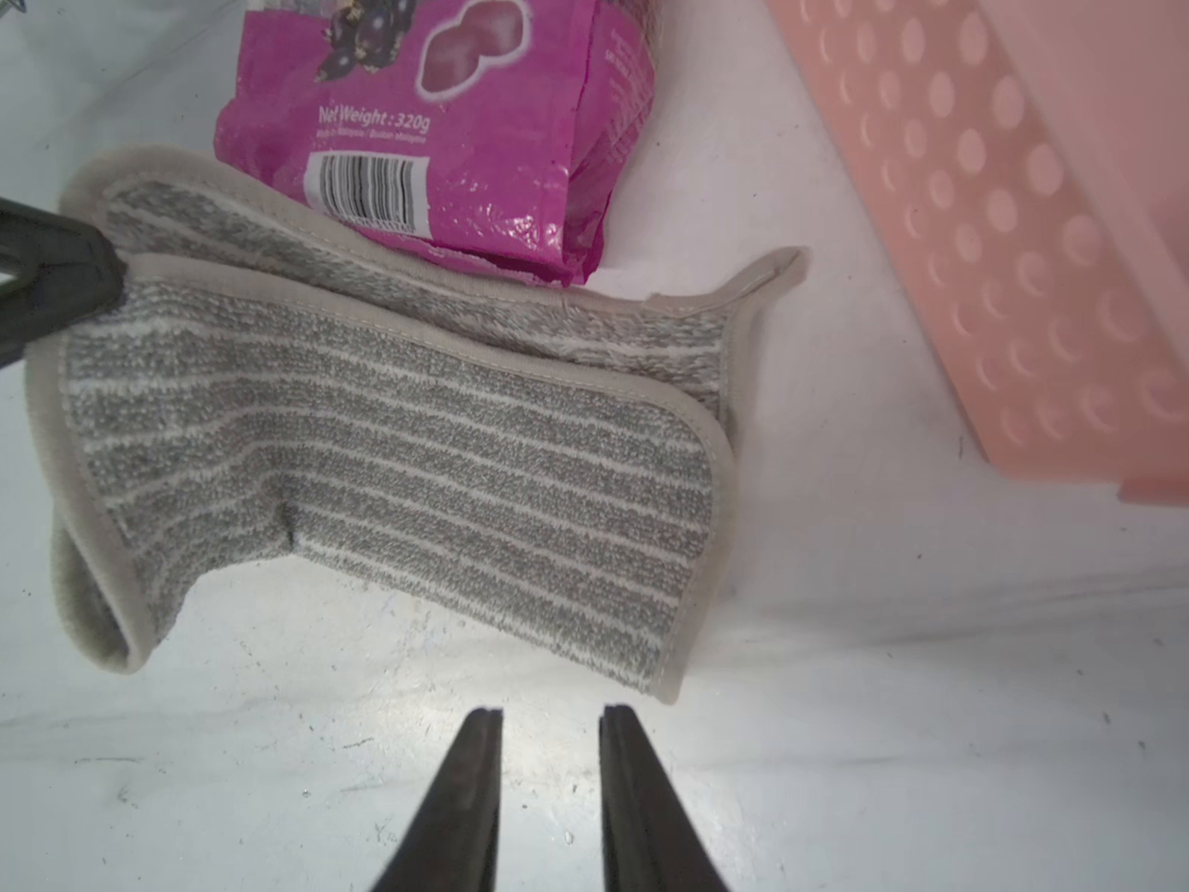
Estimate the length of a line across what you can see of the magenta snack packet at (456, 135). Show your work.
Physical size ~ 14.5 cm
Edge pixels: (217, 126), (634, 143)
Apparent size = sqrt((634 - 217)**2 + (143 - 126)**2) = 417 px
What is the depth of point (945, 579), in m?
0.152
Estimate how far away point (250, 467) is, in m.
0.172
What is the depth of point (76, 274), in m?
0.117
